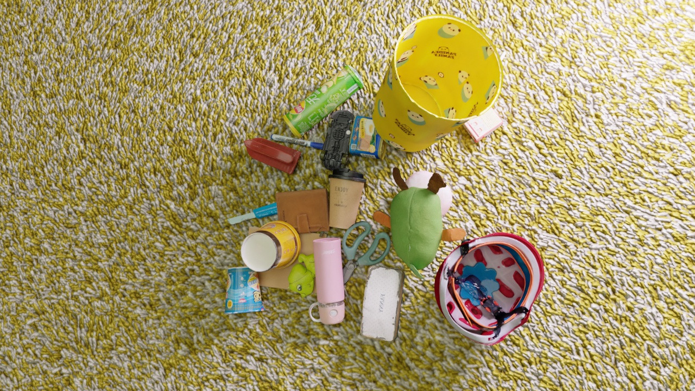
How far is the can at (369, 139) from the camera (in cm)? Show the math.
Edges: (367, 117), (367, 157)
Physical span across the view ≈ 10.0 cm
Span in pixels = 157 − 117 = 40 px
Focal length ≈ 500 px
Depth = focal length × physical span / span in pixels = 500 × 10.0 / 40 = 125.0 cm
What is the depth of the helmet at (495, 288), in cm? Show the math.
Edges: (490, 233), (490, 345)
Physical span across the view ≈ 24.3 cm
Span in pixels = 345 − 233 = 112 px
Depth = focal length × physical span / span in pixels = 500 × 24.3 / 112 = 108.5 cm
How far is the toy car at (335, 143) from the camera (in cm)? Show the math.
Edges: (342, 110), (332, 170)
Physical span across the view ≈ 15.3 cm
Span in pixels = √((342 − 332)² + (170 − 110)²) = 61 px
Depth = focal length × physical span / span in pixels = 500 × 15.3 / 61 = 125.4 cm
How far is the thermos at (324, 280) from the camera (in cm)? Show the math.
Edges: (327, 237), (326, 324)
Physical span across the view ≈ 20.5 cm
Span in pixels = √((327 − 326)² + (324 − 237)²) = 87 px
Depth = focal length × physical span / span in pixels = 500 × 20.5 / 87 = 117.8 cm
